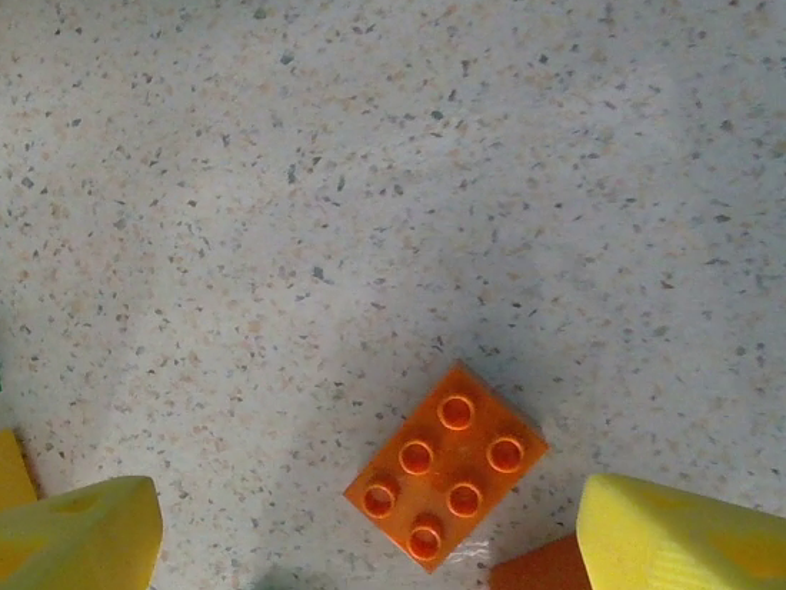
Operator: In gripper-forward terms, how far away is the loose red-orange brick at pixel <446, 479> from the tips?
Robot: 4.3cm
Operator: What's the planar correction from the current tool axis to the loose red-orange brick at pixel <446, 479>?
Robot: 2.1cm right; 3.7cm down
